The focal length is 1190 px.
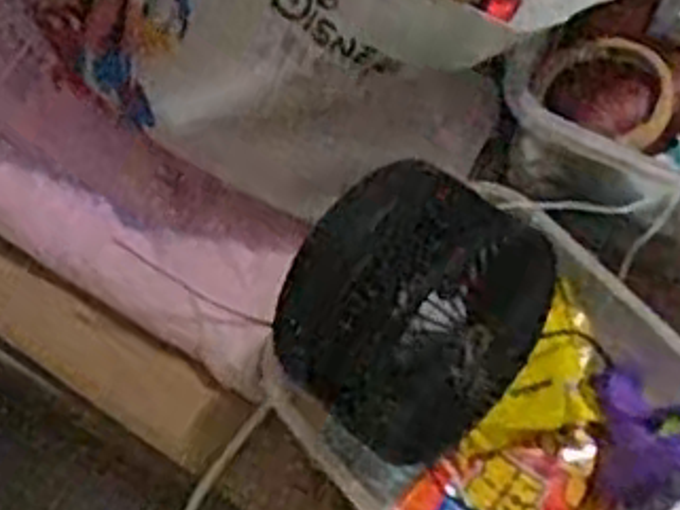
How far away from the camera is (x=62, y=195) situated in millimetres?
851

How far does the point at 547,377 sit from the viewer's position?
755 mm

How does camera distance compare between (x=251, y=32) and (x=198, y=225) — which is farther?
(x=198, y=225)

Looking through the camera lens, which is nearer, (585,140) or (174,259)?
(585,140)

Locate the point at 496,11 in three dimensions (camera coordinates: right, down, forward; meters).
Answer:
(0.095, -0.148, 0.725)

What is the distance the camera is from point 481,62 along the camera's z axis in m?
0.729

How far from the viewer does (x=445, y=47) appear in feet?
2.360

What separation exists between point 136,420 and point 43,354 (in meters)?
0.087

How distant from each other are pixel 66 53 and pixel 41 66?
0.082ft

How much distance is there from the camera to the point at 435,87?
714mm

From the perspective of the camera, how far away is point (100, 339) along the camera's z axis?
2.782ft

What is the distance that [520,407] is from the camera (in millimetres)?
757

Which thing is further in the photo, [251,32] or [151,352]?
[151,352]

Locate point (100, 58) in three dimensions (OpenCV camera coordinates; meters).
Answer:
(-0.164, -0.135, 0.800)

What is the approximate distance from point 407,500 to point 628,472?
0.455 feet

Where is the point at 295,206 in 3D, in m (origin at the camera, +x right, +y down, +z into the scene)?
(-0.030, -0.033, 0.815)

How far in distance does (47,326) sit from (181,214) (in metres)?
0.128

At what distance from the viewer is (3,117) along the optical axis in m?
0.848

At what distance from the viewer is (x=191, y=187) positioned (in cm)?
83.5

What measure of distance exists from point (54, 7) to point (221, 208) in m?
0.182

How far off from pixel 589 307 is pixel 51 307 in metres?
0.377
